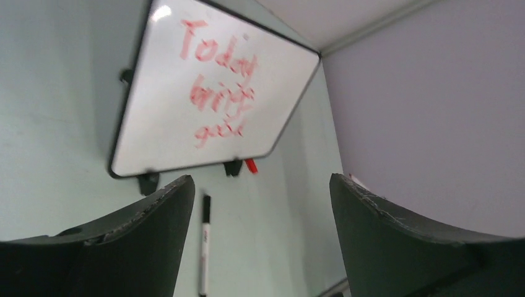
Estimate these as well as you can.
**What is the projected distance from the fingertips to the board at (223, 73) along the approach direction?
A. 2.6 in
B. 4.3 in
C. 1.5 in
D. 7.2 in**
D. 7.2 in

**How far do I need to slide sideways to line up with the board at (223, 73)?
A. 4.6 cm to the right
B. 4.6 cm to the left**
B. 4.6 cm to the left

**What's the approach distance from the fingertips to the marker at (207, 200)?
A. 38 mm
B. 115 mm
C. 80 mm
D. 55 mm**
B. 115 mm

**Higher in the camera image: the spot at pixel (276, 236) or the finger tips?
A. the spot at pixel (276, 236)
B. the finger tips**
B. the finger tips

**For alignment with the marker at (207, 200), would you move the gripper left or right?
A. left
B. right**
A. left

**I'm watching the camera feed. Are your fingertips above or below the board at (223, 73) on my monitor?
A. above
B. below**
B. below

